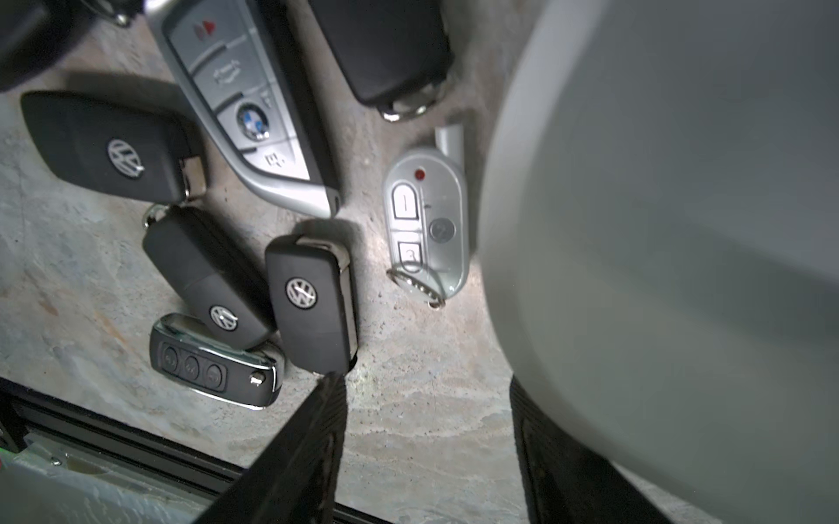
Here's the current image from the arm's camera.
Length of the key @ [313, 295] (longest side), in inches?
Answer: 2.4 in
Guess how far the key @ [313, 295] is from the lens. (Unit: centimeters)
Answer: 12.3 cm
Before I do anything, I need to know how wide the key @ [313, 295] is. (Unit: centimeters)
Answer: 3.5 cm
